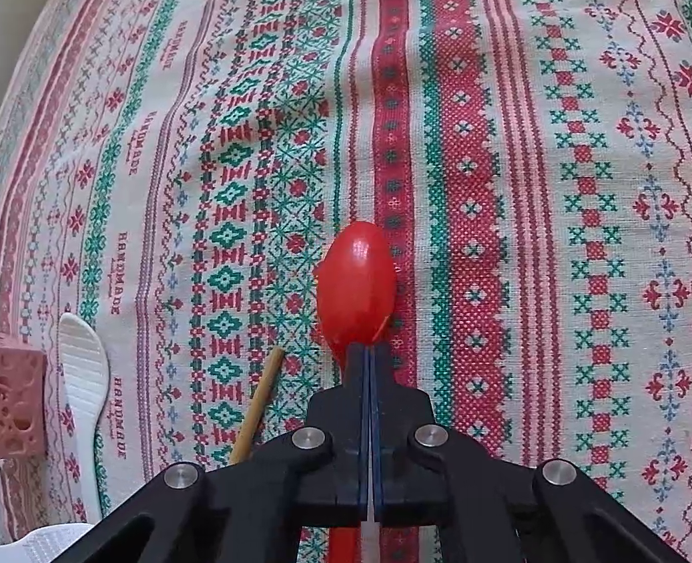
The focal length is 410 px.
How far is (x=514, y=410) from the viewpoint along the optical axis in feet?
0.387

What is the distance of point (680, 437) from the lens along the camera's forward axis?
3.74 inches

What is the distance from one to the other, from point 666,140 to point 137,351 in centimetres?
23.6

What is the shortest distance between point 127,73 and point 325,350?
22.4 cm

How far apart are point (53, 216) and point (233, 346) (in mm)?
169

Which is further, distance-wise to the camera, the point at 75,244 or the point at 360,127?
the point at 75,244

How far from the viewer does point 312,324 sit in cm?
14.3

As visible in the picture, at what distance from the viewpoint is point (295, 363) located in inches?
5.66

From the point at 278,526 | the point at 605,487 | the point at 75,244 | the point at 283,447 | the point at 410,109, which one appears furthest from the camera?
the point at 75,244

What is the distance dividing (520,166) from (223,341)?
0.128m

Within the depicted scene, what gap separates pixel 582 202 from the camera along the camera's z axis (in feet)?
0.386

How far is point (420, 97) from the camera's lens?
142 millimetres

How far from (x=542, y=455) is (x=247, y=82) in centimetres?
19.1

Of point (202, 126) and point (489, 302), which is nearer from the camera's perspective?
point (489, 302)

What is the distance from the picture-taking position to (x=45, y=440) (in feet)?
0.629

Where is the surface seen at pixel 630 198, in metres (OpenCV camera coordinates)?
(0.095, -0.026, 0.111)

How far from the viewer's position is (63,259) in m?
0.201

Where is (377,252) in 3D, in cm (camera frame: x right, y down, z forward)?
(1.0, -0.9, 13.2)

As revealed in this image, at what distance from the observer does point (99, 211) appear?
19.5cm

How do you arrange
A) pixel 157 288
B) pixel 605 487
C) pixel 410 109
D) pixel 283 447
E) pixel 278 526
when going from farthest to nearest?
pixel 157 288
pixel 410 109
pixel 605 487
pixel 283 447
pixel 278 526

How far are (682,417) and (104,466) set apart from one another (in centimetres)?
25.4

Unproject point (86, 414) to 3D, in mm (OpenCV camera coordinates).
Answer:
(-137, 72, 176)
